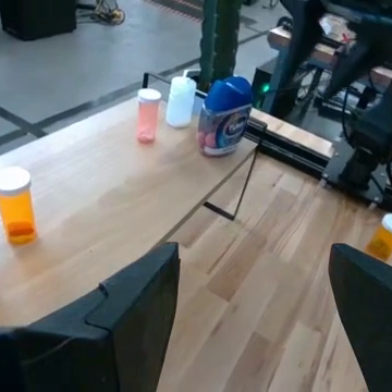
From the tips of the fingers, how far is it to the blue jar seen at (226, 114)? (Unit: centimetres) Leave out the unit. 32
